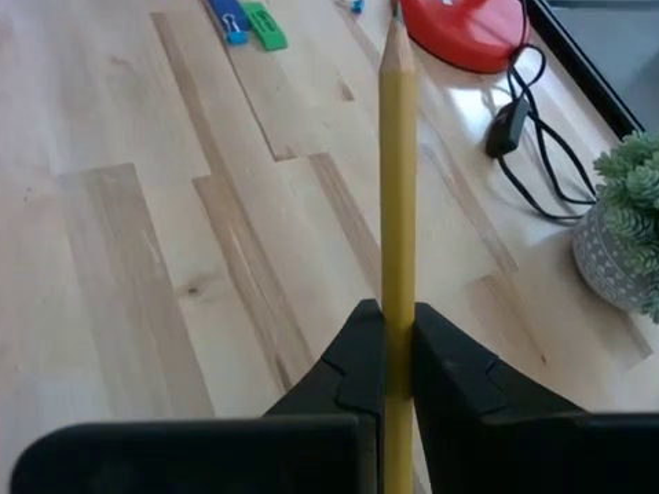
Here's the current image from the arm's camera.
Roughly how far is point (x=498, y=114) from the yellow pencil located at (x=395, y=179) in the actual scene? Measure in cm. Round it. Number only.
35
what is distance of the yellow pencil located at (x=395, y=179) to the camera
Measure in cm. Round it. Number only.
9
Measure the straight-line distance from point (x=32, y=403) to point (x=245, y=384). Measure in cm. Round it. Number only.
10
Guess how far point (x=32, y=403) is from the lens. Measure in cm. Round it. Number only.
22
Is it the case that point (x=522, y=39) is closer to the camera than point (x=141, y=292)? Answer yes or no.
no
